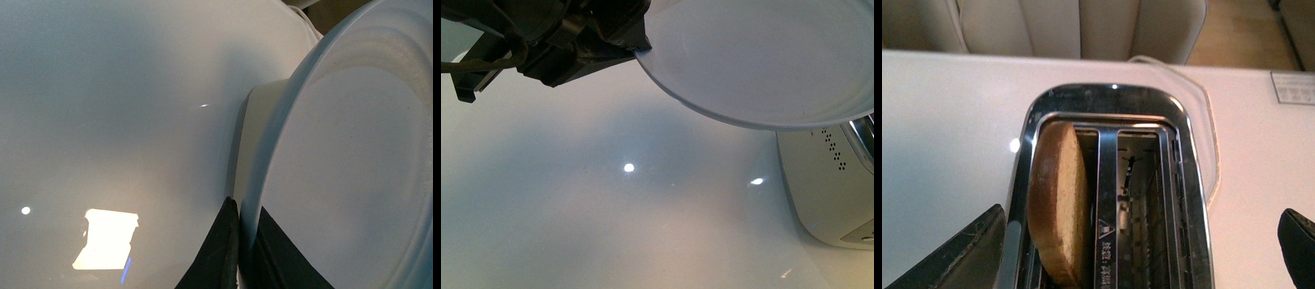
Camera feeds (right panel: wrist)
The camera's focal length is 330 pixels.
1. right of the claw: the toaster near [1189, 217]?
yes
2. How far in front of the tool tip does the toaster near [1189, 217] sit along the approach axis, ignoring sideways offset, in centimeters? No need to be exact.
I'd say 12 centimetres.
3. How far into the scene is the bread near [1060, 207], counting from the camera, in centimeters? No need to be exact.
It's about 22 centimetres away.
